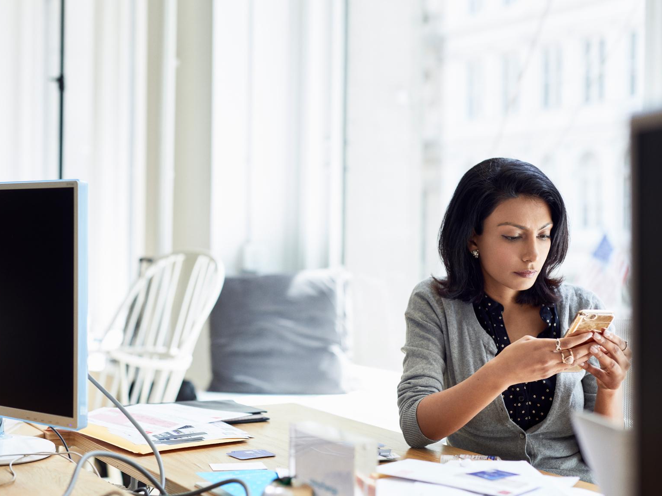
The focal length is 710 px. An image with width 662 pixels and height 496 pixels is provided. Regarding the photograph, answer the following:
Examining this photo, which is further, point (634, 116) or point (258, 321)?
point (258, 321)

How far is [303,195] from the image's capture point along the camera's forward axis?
10.4ft

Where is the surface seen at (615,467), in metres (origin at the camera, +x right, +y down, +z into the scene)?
(0.22, 0.17, 0.55)

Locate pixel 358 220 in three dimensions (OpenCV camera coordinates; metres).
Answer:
(0.11, -0.11, 2.92)

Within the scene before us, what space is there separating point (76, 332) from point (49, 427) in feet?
1.38

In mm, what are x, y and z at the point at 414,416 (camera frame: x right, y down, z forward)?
(143, 289, 1214)

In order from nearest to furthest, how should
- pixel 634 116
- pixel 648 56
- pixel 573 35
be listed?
pixel 634 116 → pixel 648 56 → pixel 573 35

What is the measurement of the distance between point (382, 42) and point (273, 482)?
2304mm

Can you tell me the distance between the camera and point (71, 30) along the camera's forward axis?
360cm

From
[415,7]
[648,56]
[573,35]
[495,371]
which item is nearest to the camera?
[495,371]

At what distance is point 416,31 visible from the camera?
2662 millimetres

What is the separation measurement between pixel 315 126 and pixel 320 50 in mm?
335

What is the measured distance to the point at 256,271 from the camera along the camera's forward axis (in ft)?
10.4

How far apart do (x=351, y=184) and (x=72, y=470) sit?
2.08 meters

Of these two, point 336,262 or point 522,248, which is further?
point 336,262

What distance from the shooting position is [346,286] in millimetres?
2766

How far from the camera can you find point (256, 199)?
321 centimetres

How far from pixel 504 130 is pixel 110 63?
7.15 ft

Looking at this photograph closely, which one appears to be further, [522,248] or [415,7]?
[415,7]

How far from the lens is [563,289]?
4.91 feet

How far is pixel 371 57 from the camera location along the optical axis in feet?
9.39

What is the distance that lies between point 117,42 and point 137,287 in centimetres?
143

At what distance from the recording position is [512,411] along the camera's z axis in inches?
53.2
